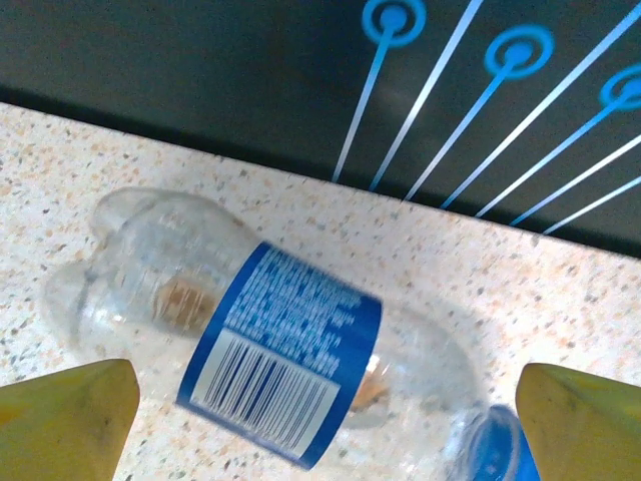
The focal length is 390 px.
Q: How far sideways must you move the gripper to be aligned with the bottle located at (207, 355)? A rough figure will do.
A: Should be 3 cm to the left.
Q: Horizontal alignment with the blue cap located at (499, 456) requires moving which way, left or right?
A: Looks like right.
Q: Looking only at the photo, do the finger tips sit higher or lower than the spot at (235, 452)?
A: In the photo, the finger tips appear higher than the spot at (235, 452).
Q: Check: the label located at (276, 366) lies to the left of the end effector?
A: Yes.
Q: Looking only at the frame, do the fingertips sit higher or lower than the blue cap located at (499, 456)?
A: The fingertips are higher in the frame.
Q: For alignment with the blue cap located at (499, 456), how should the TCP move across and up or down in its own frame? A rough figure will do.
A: The gripper should go 5 cm to the right and 4 cm down.
